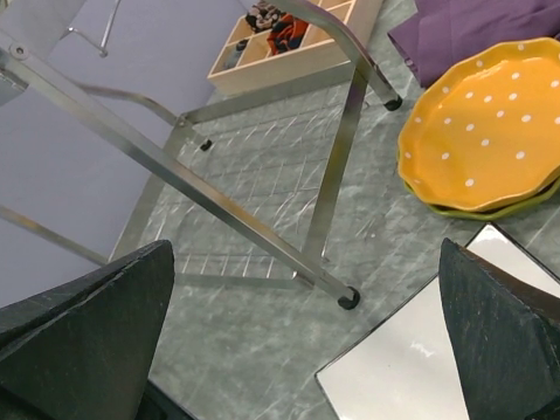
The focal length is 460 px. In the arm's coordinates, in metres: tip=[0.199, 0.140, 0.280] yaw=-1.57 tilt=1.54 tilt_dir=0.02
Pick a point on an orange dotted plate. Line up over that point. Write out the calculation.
Orange dotted plate: at (504, 121)
Going straight down, the gripper lands at: (533, 407)
Error right in the picture ≈ 0.042 m (measured parallel to the ground, though from here the point appears left of the landing spot)
Error up in the picture ≈ 0.249 m
Picture right, in the arm's axes = (cos(yaw), sin(yaw)) = (cos(-1.57), sin(-1.57)) = (0.001, -1.000)
Picture up, in the arm's axes = (-sin(yaw), cos(yaw)) = (1.000, 0.001)
Move = error right × picture right + error up × picture up = 0.042 × (0.001, -1.000) + 0.249 × (1.000, 0.001) = (0.249, -0.042) m
Goal = tip + move = (0.199, 0.140) + (0.249, -0.042) = (0.448, 0.098) m
Distance to move = √(0.249² + (-0.042)²) = 0.253 m
Lined up before moving (within 0.02 m)? 0.253 ≥ 0.02, so no
